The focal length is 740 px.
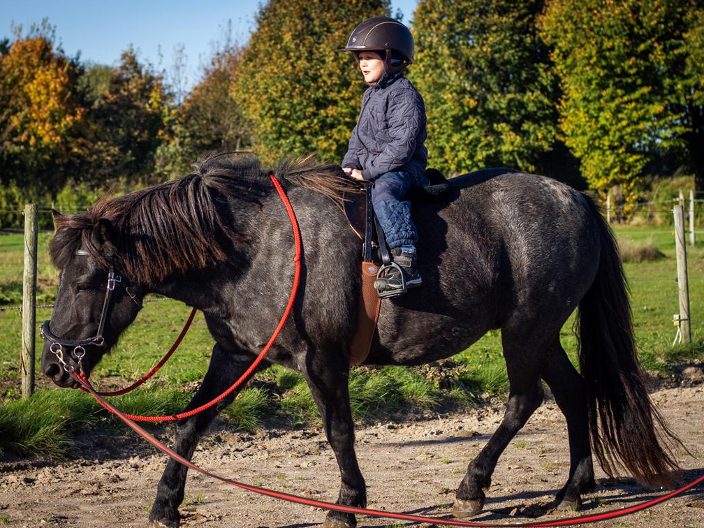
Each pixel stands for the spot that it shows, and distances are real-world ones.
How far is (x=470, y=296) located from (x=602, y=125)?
26.4 m

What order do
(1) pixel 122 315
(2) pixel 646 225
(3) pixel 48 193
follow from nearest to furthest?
(1) pixel 122 315 < (2) pixel 646 225 < (3) pixel 48 193

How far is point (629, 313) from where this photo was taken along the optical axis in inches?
208

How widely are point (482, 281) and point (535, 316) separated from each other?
467 millimetres

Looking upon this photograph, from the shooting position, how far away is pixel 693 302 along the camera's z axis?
13.6 m

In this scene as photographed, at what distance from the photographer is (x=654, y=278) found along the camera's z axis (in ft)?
52.9

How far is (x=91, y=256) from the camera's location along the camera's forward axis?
3.96 meters

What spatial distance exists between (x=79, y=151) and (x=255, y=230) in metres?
39.7

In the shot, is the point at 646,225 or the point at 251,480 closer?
the point at 251,480

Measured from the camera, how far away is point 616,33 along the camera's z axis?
28.6 meters

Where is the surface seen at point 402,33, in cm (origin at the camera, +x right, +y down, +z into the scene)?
(32, -145, 468)

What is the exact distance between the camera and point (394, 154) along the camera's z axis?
4459mm

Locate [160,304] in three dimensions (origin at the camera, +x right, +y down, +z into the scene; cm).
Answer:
(-381, 80, 1477)

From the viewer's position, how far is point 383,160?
449cm

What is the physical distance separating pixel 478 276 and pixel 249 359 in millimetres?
1501

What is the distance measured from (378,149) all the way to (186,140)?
121 feet

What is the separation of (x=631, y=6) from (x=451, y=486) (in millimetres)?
27640

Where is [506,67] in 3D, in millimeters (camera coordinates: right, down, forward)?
(6043, -7719, 29334)

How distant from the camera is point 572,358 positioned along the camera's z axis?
8.69 metres

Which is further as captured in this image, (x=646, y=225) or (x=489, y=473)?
(x=646, y=225)

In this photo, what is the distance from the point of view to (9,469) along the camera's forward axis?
17.9ft

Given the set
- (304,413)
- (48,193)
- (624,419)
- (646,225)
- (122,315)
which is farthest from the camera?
(48,193)

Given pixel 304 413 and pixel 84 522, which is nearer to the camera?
pixel 84 522
